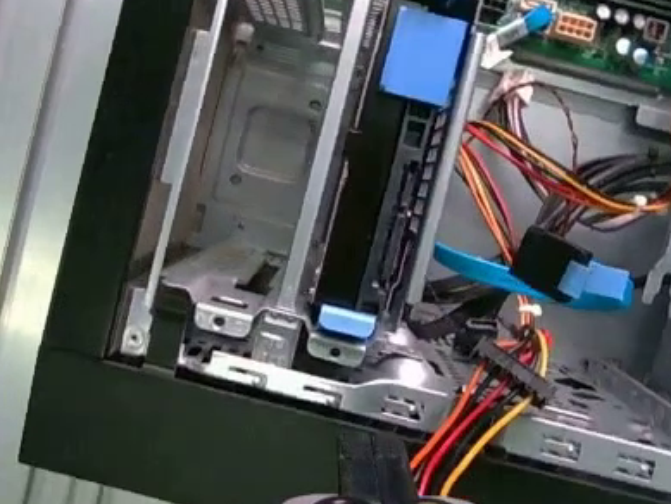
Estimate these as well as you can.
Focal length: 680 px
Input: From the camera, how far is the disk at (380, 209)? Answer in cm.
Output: Maybe 21.0 cm.
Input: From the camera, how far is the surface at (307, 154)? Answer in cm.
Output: Maybe 35.6 cm.
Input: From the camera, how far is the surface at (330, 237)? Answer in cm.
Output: Maybe 21.1 cm.
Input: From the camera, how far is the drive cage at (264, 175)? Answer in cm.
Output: Maybe 35.8 cm.
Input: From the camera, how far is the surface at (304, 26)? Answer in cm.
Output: Maybe 32.0 cm.
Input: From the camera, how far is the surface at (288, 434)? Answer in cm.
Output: Maybe 19.7 cm.
